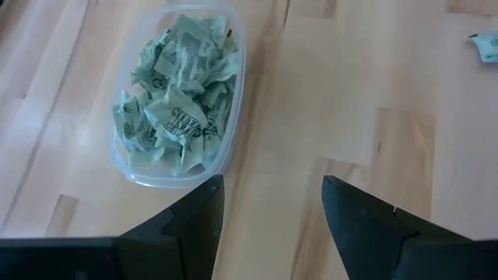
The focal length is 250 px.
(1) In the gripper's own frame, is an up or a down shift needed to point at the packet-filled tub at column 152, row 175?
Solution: down
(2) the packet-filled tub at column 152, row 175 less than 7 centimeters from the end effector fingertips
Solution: no
